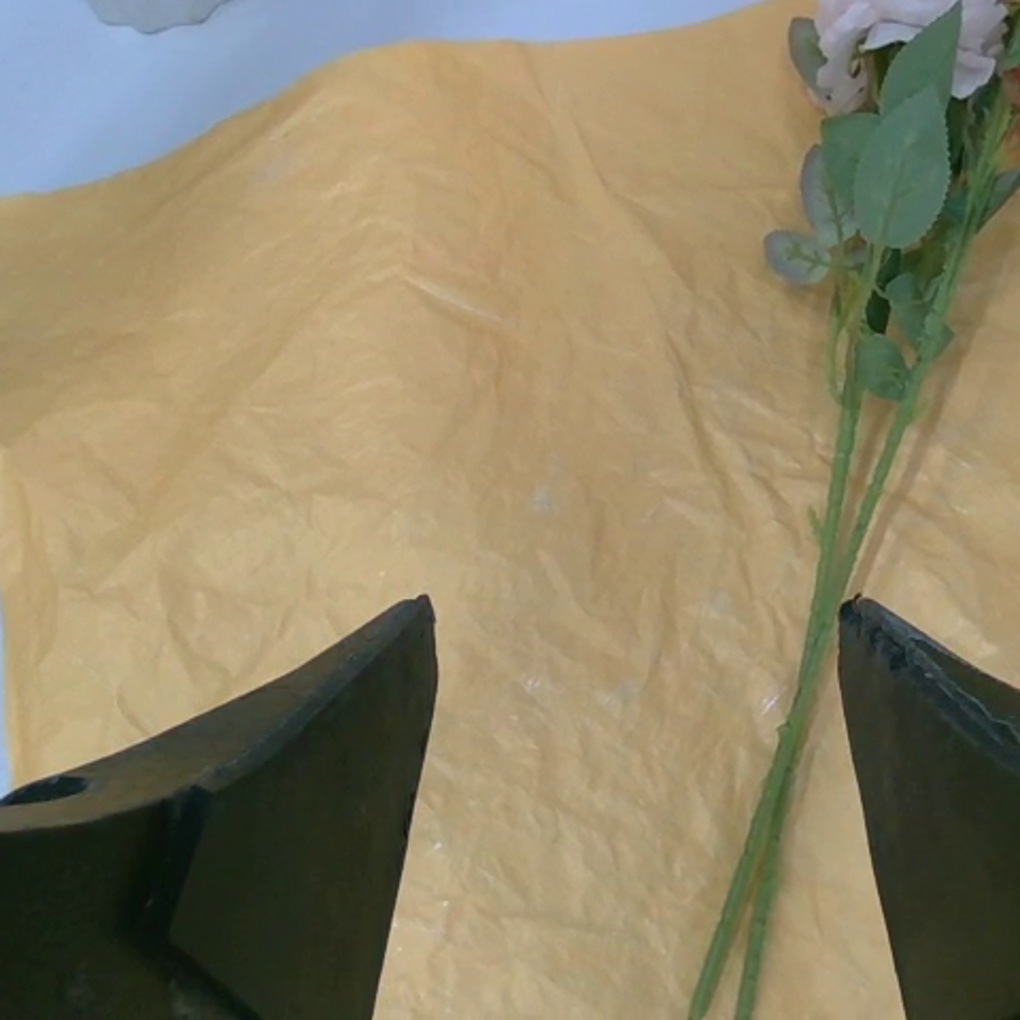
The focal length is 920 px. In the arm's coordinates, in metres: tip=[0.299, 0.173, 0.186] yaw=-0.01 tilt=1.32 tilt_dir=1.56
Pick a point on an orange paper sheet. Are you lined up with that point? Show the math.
Orange paper sheet: at (400, 345)
Going straight down, the gripper lands at: (638, 779)
Gap right in the image ≈ -0.092 m
Gap up in the image ≈ 0.161 m
Image right, in the arm's axes = (cos(yaw), sin(yaw)) = (cos(-0.01), sin(-0.01)) = (1.000, -0.010)
Image up, in the arm's axes = (-sin(yaw), cos(yaw)) = (0.010, 1.000)
Move = gap right × image right + gap up × image up = -0.092 × (1.000, -0.010) + 0.161 × (0.010, 1.000) = (-0.090, 0.162) m
Goal = tip + move = (0.299, 0.173) + (-0.090, 0.162) = (0.209, 0.335) m
Length of the move = √((-0.090)² + 0.162²) = 0.185 m
Lined up (within 0.02 m)? 0.185 ≥ 0.02, so no
